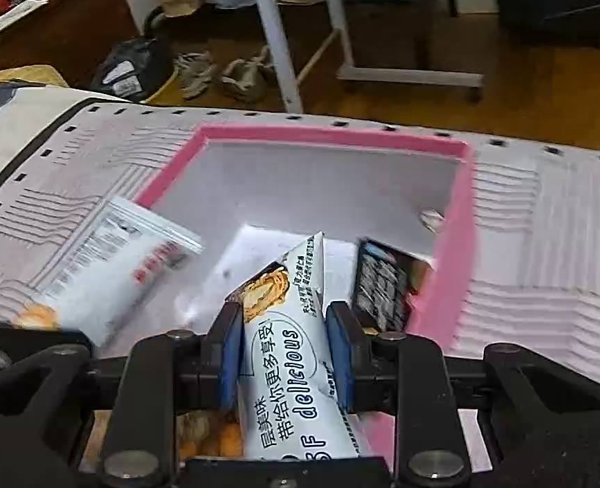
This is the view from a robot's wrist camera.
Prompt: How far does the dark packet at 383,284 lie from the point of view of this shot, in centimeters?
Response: 34.3 cm

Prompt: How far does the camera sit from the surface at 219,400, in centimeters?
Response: 9.7 cm

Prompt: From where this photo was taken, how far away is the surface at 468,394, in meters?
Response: 0.092 m

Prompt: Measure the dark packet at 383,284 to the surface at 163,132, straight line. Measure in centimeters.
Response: 37.2 cm

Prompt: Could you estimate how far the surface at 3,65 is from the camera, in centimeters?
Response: 94.7 cm

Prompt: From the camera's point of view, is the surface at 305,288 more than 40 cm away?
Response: no

